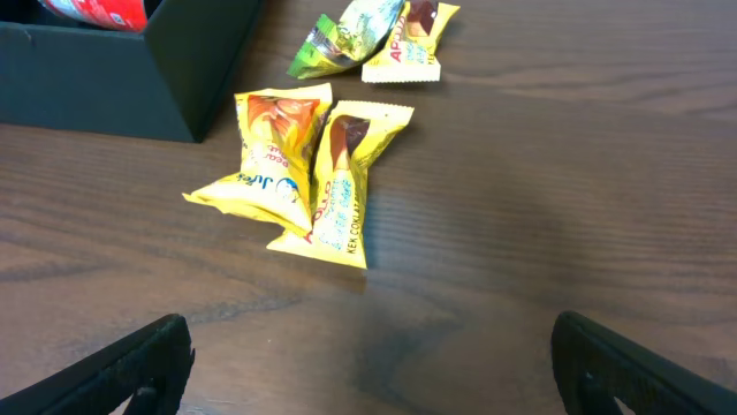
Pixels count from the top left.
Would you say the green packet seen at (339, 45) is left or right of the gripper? left
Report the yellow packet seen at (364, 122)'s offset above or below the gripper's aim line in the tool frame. up 0.9 in
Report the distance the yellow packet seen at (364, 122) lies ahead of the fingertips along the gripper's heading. 5.9 in
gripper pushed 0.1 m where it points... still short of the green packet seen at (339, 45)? yes
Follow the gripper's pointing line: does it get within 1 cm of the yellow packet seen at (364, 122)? no
